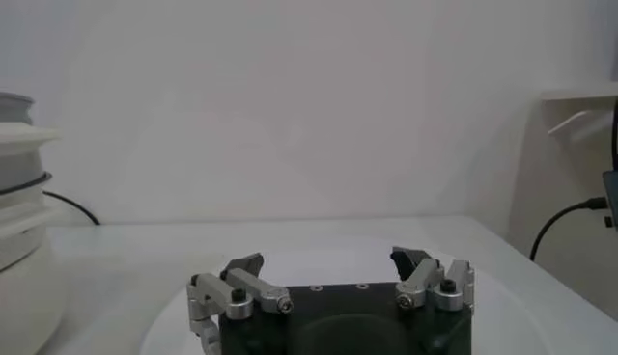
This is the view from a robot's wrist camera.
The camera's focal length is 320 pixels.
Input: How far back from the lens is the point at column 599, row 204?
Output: It's roughly 38.6 cm from the lens.
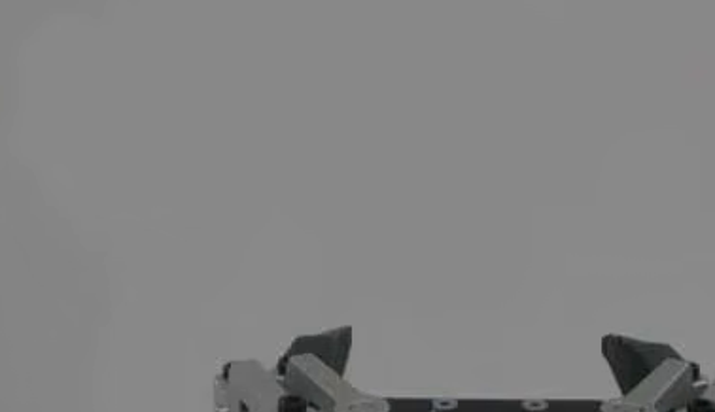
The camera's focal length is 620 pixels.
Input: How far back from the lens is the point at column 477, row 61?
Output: It's roughly 45.4 cm from the lens.
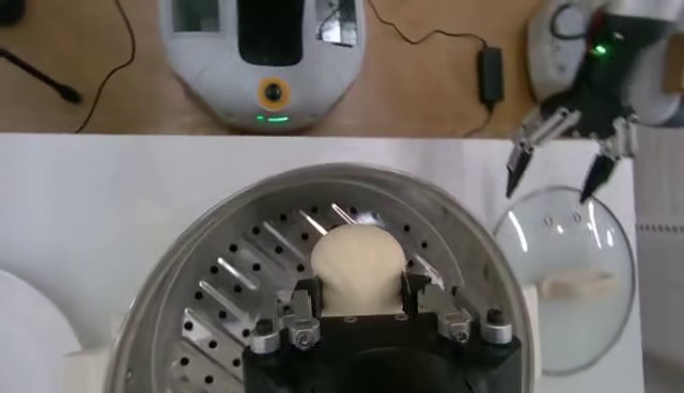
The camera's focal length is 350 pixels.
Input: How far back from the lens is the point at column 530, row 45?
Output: It's roughly 136.5 cm from the lens.
